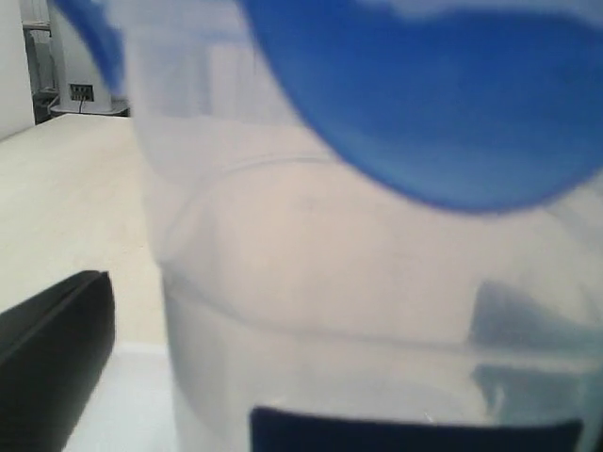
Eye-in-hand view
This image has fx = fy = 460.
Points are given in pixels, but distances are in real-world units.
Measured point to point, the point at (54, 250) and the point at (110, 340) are 23 cm apart.
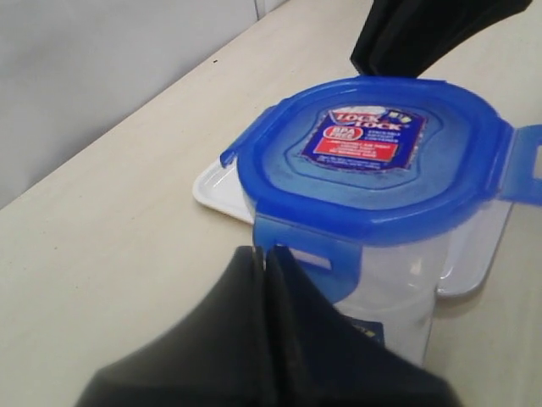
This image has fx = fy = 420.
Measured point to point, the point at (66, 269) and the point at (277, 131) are 29 cm apart.
